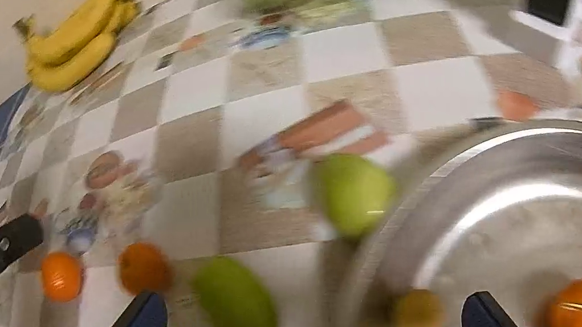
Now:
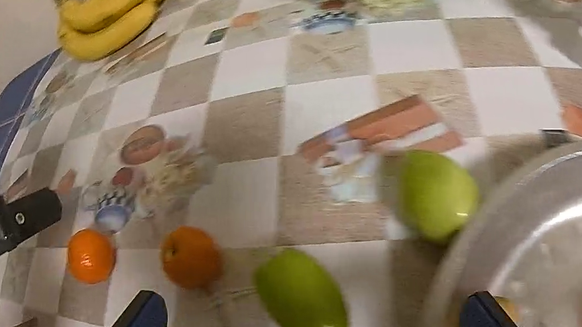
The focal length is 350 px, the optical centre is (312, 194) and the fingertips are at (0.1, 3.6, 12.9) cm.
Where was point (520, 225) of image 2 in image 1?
[443, 218]
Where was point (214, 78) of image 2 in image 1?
[162, 102]
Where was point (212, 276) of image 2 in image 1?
[163, 287]
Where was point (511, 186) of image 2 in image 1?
[426, 179]
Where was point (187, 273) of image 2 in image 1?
[139, 285]
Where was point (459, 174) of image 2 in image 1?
[375, 172]
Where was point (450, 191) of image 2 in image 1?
[361, 191]
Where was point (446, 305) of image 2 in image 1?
[359, 302]
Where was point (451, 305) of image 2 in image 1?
[366, 301]
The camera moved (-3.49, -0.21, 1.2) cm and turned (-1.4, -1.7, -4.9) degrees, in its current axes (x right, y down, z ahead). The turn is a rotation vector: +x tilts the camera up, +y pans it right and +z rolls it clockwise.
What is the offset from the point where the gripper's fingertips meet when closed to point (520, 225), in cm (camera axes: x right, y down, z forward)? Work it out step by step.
In image 1: (443, 218)
Lens distortion: too large to triangulate
Depth ≈ 15.7 cm
Right of the camera ≈ 10.7 cm
Down from the camera ≈ 1.6 cm
From the fingertips = (right, down, depth) - fingertips = (10.7, 1.6, 15.7) - (0.1, 3.6, 12.9) = (10.6, -2.0, 2.8) cm
Would closing now pinch that exact spot? no
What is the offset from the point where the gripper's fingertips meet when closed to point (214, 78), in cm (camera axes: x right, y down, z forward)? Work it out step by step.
In image 1: (162, 102)
Lens distortion: too large to triangulate
Depth ≈ 28.2 cm
Right of the camera ≈ -8.5 cm
Down from the camera ≈ -10.0 cm
From the fingertips = (right, down, depth) - fingertips = (-8.5, -10.0, 28.2) - (0.1, 3.6, 12.9) = (-8.6, -13.6, 15.3) cm
Would closing now pinch that exact spot? no
